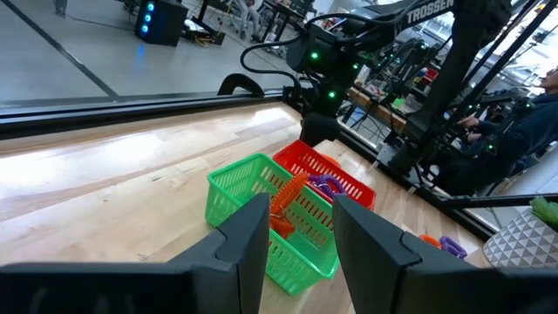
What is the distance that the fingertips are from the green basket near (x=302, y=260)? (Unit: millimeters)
156 millimeters

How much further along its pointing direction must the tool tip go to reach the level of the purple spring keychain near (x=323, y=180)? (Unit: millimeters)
280 millimeters

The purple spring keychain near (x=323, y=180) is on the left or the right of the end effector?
right

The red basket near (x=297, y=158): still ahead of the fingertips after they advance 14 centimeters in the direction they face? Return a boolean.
true

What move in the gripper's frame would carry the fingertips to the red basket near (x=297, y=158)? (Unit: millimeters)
15 millimeters to the right, 100 millimeters down and 340 millimeters forward

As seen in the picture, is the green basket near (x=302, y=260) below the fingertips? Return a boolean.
true

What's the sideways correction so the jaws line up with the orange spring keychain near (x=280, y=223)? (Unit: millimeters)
12 millimeters to the left

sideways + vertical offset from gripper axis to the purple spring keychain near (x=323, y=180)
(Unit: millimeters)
49 millimeters to the right and 112 millimeters down

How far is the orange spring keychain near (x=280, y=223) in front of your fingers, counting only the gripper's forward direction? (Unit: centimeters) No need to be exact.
18 centimeters

